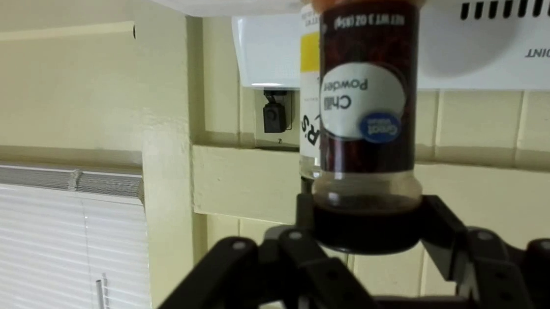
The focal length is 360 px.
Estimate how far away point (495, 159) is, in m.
0.386
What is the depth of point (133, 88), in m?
0.683
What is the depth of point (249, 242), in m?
0.118
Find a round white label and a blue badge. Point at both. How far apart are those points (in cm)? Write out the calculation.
Round white label: pixel (360, 87), depth ≈ 14.6 cm
Blue badge: pixel (380, 125), depth ≈ 14.7 cm
Gap in the image plane ≈ 1.7 cm
Depth gap = 14.7 - 14.6 = 0.1 cm
Distance = sqrt(gap in the image plane^2 + depth gap^2) = sqrt(1.7^2 + 0.1^2) = 1.7 cm
